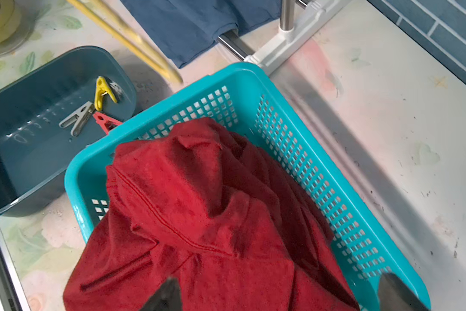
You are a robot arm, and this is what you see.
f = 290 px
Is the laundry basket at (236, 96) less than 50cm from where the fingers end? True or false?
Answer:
True.
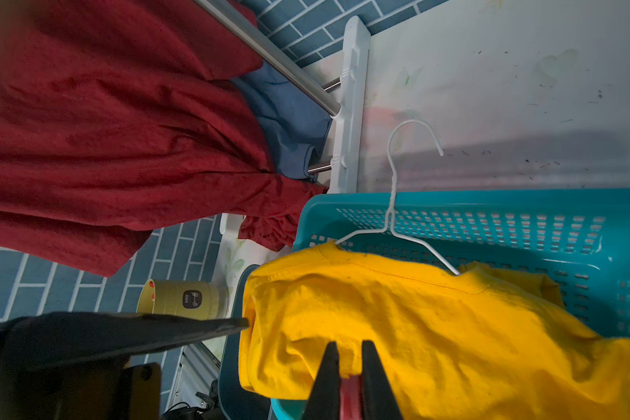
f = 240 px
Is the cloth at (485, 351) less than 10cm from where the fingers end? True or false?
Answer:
False.
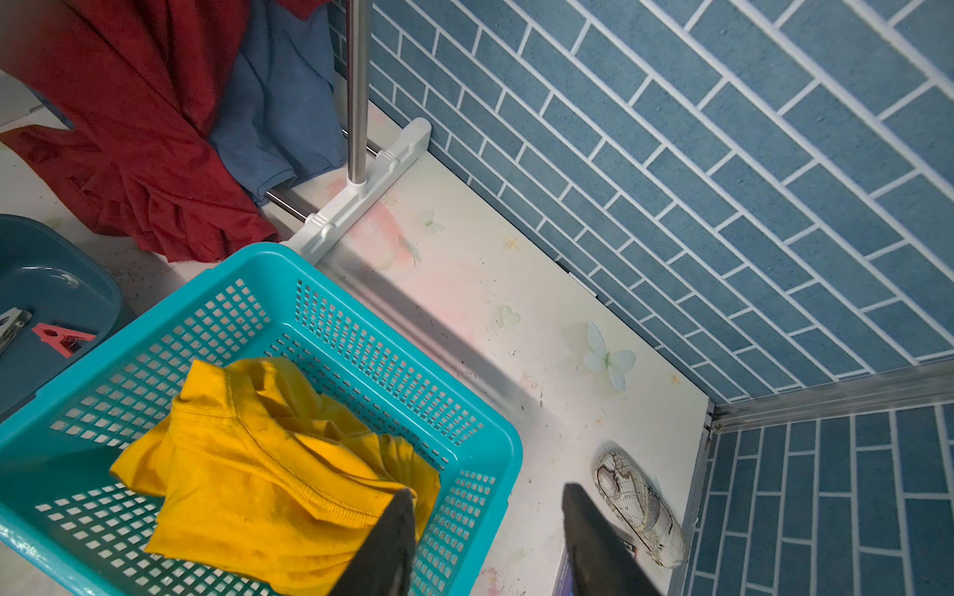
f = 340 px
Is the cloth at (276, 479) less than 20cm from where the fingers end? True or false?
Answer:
False.
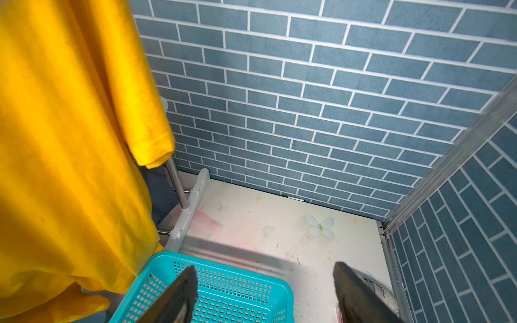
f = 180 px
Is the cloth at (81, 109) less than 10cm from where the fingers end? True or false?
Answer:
False.
